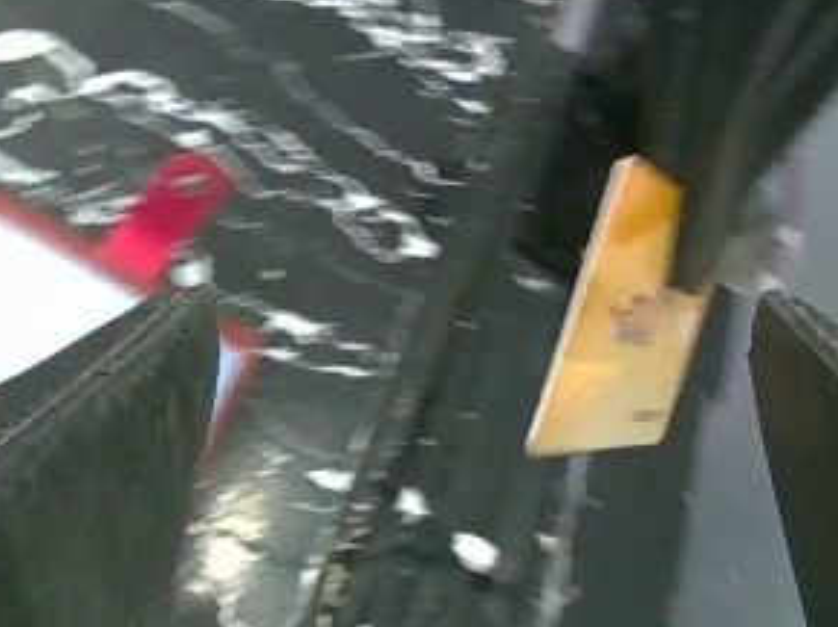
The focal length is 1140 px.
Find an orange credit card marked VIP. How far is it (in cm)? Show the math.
Pixel: (628, 333)
Edge pixels: (593, 448), (676, 187)
Apparent span = √((676 - 593)² + (448 - 187)²) = 274 px
Real span ≈ 5.4 cm
Distance from the camera = focal length × real span / apparent span = 1140 × 5.4 / 274 = 22.5 cm
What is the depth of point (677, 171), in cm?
22.6
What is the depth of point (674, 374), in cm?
25.6
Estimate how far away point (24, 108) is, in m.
0.392
